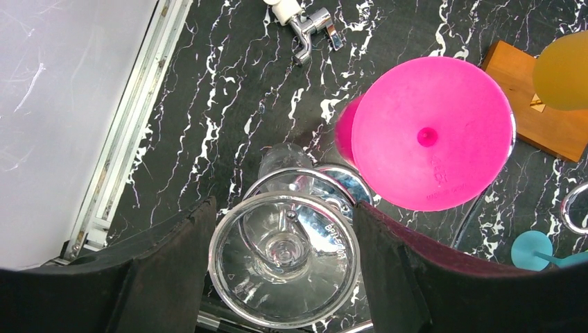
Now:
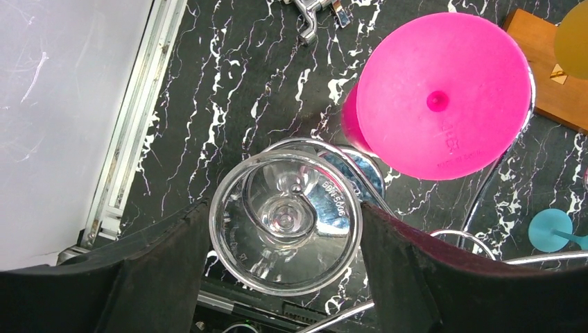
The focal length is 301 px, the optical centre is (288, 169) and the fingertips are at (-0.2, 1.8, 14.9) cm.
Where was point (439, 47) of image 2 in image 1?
[429, 87]
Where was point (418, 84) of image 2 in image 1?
[410, 121]
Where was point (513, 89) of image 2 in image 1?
[497, 128]
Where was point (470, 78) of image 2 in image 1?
[458, 117]
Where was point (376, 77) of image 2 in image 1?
[371, 113]
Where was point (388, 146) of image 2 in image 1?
[381, 177]
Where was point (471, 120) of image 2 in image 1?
[457, 156]
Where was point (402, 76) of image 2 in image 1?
[395, 113]
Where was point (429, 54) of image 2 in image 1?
[420, 93]
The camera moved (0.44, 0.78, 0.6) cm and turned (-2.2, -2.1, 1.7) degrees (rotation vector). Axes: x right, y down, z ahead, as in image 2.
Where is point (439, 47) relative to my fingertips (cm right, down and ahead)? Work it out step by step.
Same point in image 1: (429, 87)
Lens distortion: small
With the camera's turn undone = (429, 87) rotated by (2.2, 2.1, -1.7) degrees = (442, 68)
Shift in y = 68 − 47 = 21 px
Pixels from centre = 68 − 169 = -101 px
Depth = (focal length × move down − pixels from centre × move ahead) / shift = (301 × 0.78 − (-101) × 0.6) / 21 = (234.78 − (-60.6)) / 21 = 295.38 / 21 = 14.1 cm
Right of the camera ≈ 7.2 cm
Down from the camera ≈ -5.8 cm
From the fingertips = (right, down, depth) − fingertips = (7.2, -5.8, 14.1) − (-0.2, 1.8, 14.9) = (7.4, -7.6, -0.8) cm
Between the fingers? no
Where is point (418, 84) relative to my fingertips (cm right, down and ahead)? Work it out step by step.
Same point in image 1: (410, 121)
Lens distortion: small
With the camera's turn undone = (410, 121) rotated by (2.2, 2.1, -1.7) degrees = (422, 104)
Shift in y = 104 − 84 = 20 px
Pixels from centre = 104 − 169 = -65 px
Depth = (focal length × move down − pixels from centre × move ahead) / shift = (301 × 0.78 − (-65) × 0.6) / 20 = (234.78 − (-39)) / 20 = 273.78 / 20 = 13.7 cm
Right of the camera = (x − centre x) × depth / focal length = (418 − 288) × 13.7 / 301 = 5.9 cm
Down from the camera = (y − centre y) × depth / focal length = (84 − 169) × 13.7 / 301 = -3.9 cm
From the fingertips = (right, down, depth) − fingertips = (5.9, -3.9, 13.7) − (-0.2, 1.8, 14.9) = (6.1, -5.7, -1.2) cm
Between the fingers? no
